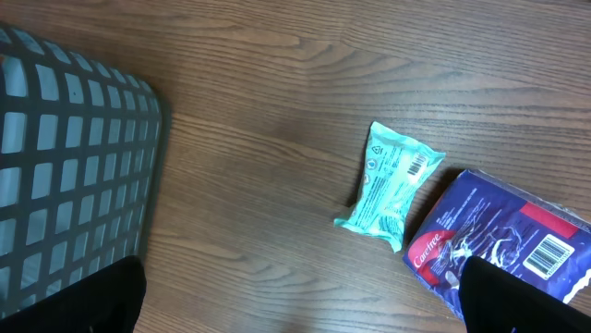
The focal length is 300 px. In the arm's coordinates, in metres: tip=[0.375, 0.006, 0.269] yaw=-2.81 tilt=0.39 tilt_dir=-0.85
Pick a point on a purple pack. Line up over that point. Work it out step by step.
Purple pack: pixel (491, 222)
Spot straight below the gripper: (330, 174)
Error right in the picture ≈ 0.149 m
Error up in the picture ≈ -0.031 m
Picture right, in the arm's axes = (cos(yaw), sin(yaw)) = (cos(-2.81), sin(-2.81)) = (-0.946, -0.326)
Picture up, in the arm's axes = (-sin(yaw), cos(yaw)) = (0.326, -0.946)
Move = error right × picture right + error up × picture up = 0.149 × (-0.946, -0.326) + (-0.031) × (0.326, -0.946) = (-0.151, -0.019) m
Target = tip + move = (0.375, 0.006) + (-0.151, -0.019) = (0.224, -0.013) m
Distance to move = √((-0.151)² + (-0.019)²) = 0.152 m
Lined up to begin with (within 0.02 m)? 0.152 ≥ 0.02, so no
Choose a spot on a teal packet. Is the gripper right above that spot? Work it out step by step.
Teal packet: pixel (403, 161)
Spot straight below the gripper: (330, 174)
Error right in the picture ≈ 0.080 m
Error up in the picture ≈ 0.019 m
Picture right, in the arm's axes = (cos(yaw), sin(yaw)) = (cos(-2.81), sin(-2.81)) = (-0.946, -0.326)
Picture up, in the arm's axes = (-sin(yaw), cos(yaw)) = (0.326, -0.946)
Move = error right × picture right + error up × picture up = 0.080 × (-0.946, -0.326) + 0.019 × (0.326, -0.946) = (-0.069, -0.044) m
Target = tip + move = (0.375, 0.006) + (-0.069, -0.044) = (0.306, -0.038) m
Distance to move = √((-0.069)² + (-0.044)²) = 0.082 m
Lined up (within 0.02 m)? 0.082 ≥ 0.02, so no
